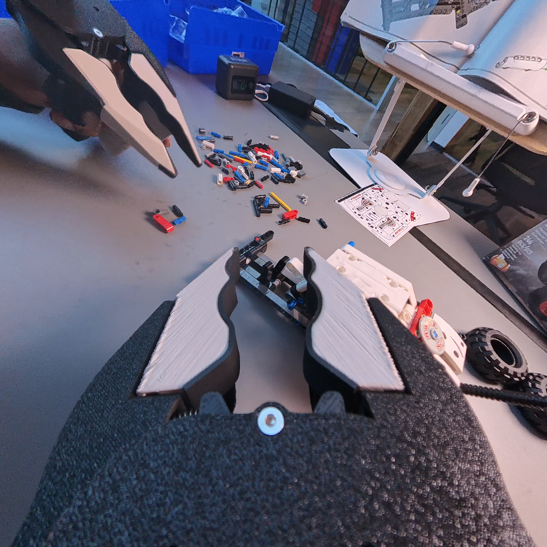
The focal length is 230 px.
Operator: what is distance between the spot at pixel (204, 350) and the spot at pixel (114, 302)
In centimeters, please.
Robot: 15
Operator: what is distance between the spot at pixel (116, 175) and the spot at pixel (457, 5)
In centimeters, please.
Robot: 46
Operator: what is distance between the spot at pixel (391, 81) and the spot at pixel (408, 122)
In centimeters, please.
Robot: 170
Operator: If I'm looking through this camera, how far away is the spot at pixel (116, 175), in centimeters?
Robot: 27
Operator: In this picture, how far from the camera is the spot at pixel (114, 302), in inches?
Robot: 7
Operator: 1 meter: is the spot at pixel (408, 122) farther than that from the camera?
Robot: yes
